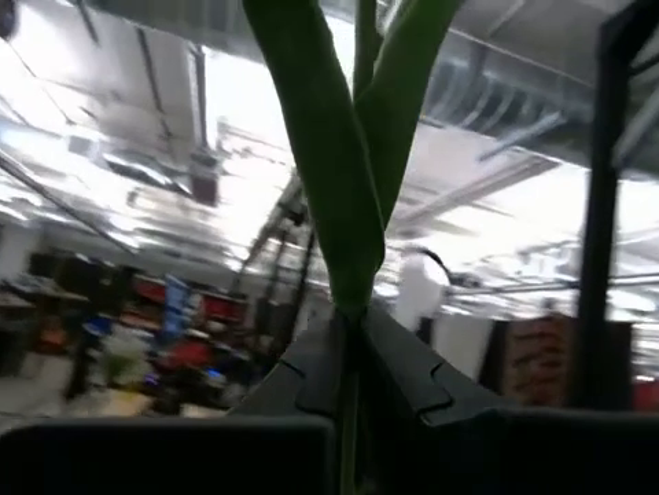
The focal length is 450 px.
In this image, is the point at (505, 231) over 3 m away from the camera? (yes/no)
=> yes
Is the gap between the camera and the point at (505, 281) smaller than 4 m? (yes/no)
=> no
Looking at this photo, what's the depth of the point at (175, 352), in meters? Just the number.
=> 1.92
